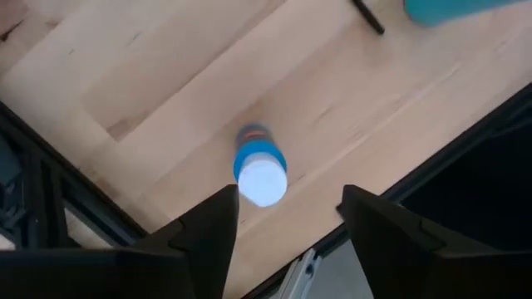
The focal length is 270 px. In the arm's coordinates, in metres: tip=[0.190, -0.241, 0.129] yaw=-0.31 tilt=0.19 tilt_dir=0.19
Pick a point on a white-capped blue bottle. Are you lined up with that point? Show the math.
White-capped blue bottle: pixel (259, 166)
Where the gripper would land: (276, 169)
Gap right in the image ~ -0.009 m
Gap up in the image ~ 0.001 m
Image right, in the arm's axes = (cos(yaw), sin(yaw)) = (cos(-0.31), sin(-0.31)) = (0.952, -0.305)
Image up, in the arm's axes = (-sin(yaw), cos(yaw)) = (0.305, 0.952)
Move = gap right * image right + gap up * image up = -0.009 * (0.952, -0.305) + 0.001 * (0.305, 0.952) = (-0.008, 0.004) m
Target = tip + move = (0.190, -0.241) + (-0.008, 0.004) = (0.182, -0.237) m
Length of the move = sqrt((-0.008)**2 + 0.004**2) = 0.009 m
Lined up (within 0.02 m)? 0.009 < 0.02, so yes
